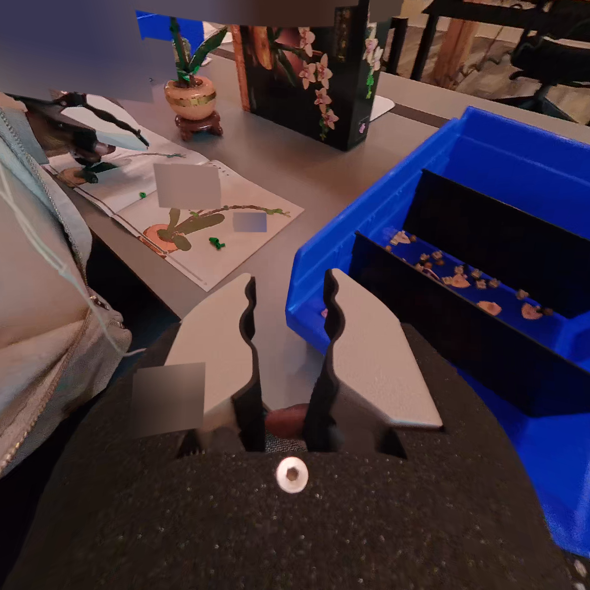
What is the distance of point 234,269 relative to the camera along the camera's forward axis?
0.299 m

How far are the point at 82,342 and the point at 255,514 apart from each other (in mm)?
238

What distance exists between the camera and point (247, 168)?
41.5cm

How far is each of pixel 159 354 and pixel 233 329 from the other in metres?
0.023

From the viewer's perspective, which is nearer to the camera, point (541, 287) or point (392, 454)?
point (392, 454)

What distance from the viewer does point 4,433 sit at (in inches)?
5.62

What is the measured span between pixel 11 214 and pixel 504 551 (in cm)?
27.6

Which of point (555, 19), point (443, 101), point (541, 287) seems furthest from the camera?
point (555, 19)

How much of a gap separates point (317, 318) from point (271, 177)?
292 millimetres

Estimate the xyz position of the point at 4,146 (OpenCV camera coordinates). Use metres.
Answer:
(-0.216, -0.110, 0.192)

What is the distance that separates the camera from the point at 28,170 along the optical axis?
205mm

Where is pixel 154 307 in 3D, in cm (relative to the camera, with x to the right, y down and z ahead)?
(-19.8, 1.8, 36.3)

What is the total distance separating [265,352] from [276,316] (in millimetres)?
40

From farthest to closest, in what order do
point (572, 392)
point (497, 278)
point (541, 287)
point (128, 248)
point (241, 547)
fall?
point (128, 248), point (497, 278), point (541, 287), point (572, 392), point (241, 547)

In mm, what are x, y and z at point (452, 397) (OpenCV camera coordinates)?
(41, 27, 68)

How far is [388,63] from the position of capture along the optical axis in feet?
5.967

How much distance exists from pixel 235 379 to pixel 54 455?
22.3 centimetres

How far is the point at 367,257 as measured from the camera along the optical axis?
0.711 ft

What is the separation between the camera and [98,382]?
0.231 meters

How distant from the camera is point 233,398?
0.067 m

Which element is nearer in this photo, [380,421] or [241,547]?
[241,547]

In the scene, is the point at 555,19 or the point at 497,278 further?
the point at 555,19

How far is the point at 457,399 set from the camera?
0.221ft
